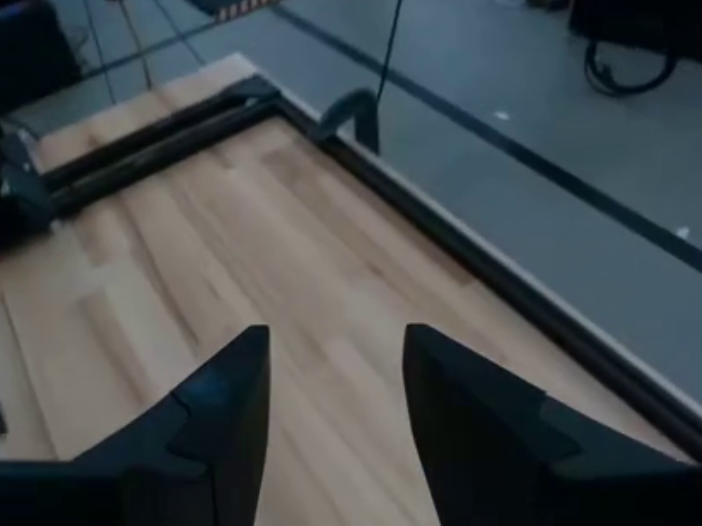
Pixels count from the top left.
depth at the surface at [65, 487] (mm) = 34
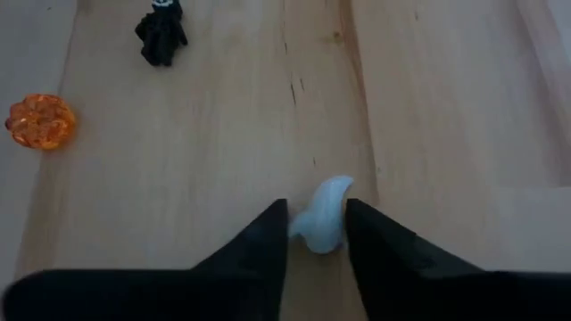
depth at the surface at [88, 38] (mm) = 135
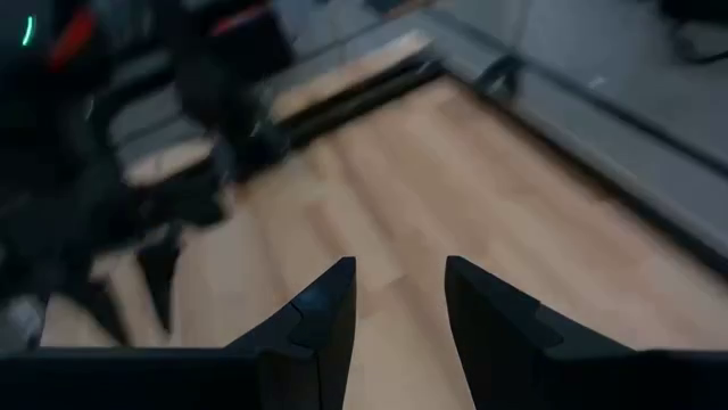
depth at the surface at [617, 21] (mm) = 2101
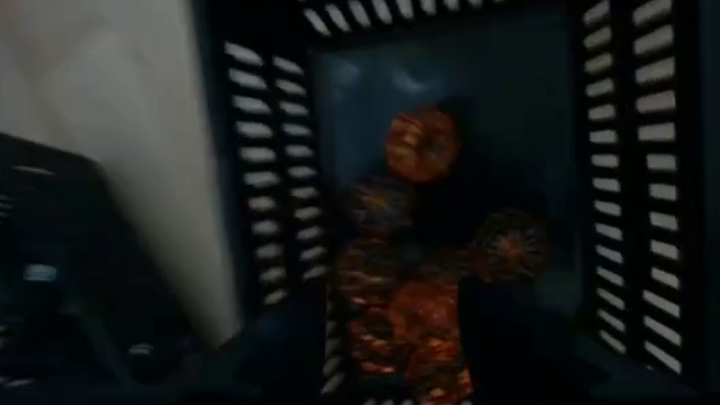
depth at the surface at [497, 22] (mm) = 143
